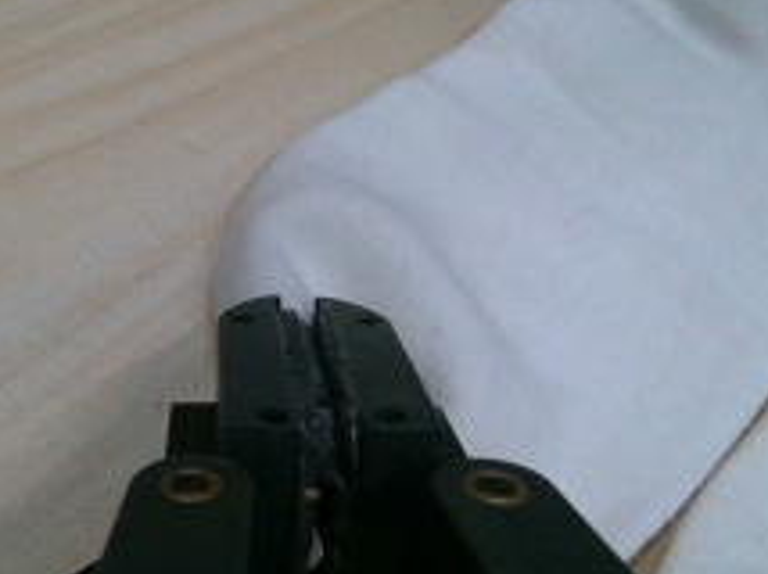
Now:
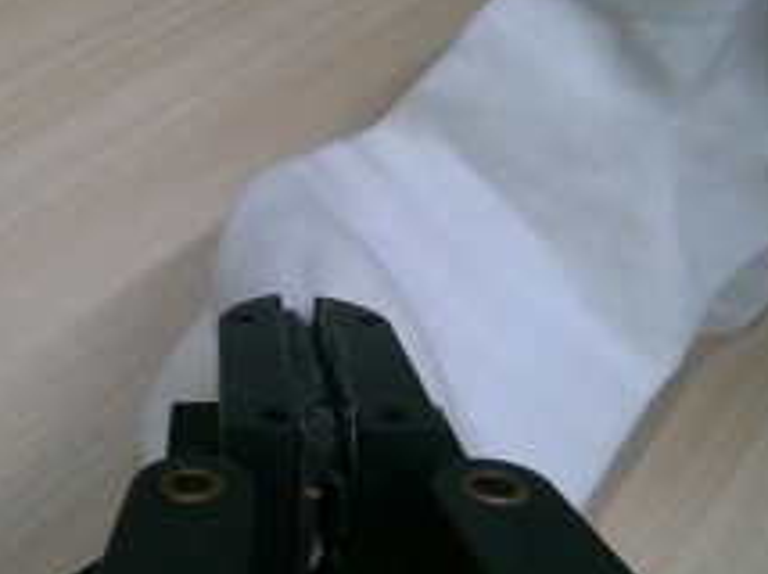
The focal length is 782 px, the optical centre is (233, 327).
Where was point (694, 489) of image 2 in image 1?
out of view
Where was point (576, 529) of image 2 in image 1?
on the gripper
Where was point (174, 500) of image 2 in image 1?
on the gripper
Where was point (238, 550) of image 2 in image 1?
on the gripper
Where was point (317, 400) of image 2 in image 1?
on the gripper
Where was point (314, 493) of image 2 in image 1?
on the gripper
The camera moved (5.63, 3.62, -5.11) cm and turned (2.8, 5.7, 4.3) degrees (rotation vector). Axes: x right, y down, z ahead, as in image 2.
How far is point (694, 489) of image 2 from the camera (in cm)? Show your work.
Same point in image 1: out of view, so can't triangulate
Depth: about 17.0 cm
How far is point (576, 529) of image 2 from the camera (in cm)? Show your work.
Same point in image 1: it moves with the camera, so can't triangulate
Depth: about 6.3 cm
